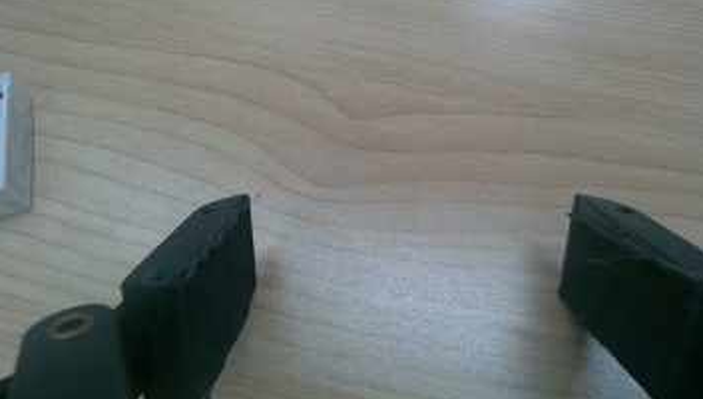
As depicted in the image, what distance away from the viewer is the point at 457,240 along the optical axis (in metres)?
0.110

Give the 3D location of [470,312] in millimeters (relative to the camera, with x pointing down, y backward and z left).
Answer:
(27, -101, -28)

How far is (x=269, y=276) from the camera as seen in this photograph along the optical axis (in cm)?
10.8

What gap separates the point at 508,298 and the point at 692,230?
0.054m

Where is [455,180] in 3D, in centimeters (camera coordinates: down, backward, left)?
(-0.5, -11.8, -2.9)

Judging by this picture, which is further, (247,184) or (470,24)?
(470,24)

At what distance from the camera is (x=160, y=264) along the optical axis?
0.067m

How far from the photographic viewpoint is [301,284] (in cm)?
10.6

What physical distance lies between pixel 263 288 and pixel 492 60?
0.329 feet

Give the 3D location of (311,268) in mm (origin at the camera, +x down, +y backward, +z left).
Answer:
(17, -108, 10)

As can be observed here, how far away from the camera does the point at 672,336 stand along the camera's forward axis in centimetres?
6.1

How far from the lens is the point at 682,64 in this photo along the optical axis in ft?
0.443

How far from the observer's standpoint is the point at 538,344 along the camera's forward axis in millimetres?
97

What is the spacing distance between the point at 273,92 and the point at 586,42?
0.105m

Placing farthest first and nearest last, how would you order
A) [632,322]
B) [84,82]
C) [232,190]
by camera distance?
[84,82], [232,190], [632,322]

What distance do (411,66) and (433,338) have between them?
0.085 m

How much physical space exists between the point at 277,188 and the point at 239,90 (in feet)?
0.126

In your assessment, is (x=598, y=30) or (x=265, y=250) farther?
(x=598, y=30)

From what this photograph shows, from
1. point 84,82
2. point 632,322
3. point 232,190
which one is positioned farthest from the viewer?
point 84,82

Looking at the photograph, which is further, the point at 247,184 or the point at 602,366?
the point at 247,184

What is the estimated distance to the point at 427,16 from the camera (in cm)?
15.0

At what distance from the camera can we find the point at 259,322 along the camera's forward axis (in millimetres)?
103

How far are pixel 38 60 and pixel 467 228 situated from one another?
0.148 m
